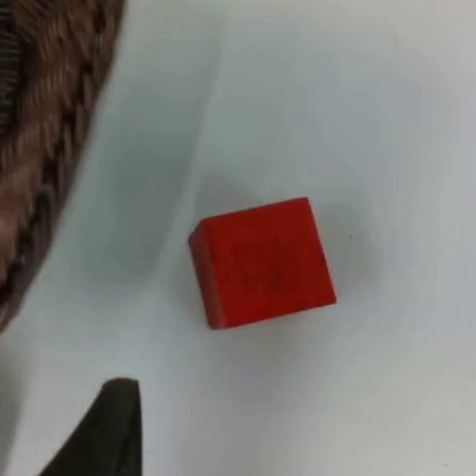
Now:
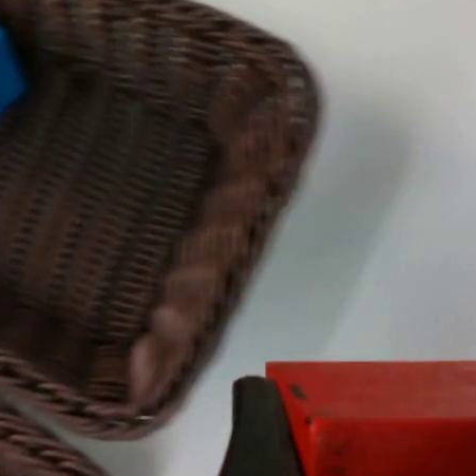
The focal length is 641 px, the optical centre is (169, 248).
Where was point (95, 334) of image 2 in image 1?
out of view
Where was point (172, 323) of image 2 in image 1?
[0, 230]
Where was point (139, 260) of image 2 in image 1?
out of view
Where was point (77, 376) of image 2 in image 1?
out of view
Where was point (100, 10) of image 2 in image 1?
out of view
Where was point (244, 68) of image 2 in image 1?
out of view
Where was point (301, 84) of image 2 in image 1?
out of view
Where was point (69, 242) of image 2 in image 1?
out of view
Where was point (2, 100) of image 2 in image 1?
out of view
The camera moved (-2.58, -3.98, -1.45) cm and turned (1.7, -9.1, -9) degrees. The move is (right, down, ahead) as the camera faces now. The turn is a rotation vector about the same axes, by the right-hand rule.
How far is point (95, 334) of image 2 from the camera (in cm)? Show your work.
In image 1: out of view, so can't triangulate
Estimated depth: about 31.8 cm
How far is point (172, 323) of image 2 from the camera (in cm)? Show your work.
In image 1: (0, 230)
Lens distortion: small
Without the rotation = (0, 230) rotated by (-1.7, 9.1, 9) degrees = (108, 232)
Parallax in y = 232 - 323 = -91 px
Pixels from centre = 232 - 248 = -16 px
Depth = (focal length * move down - pixels from centre * move ahead) / parallax = (641 * (-3.98) - (-16) * (-1.45)) / (-91) = (-2551.18 - 23.2) / (-91) = -2574.38 / (-91) = 28.3 cm
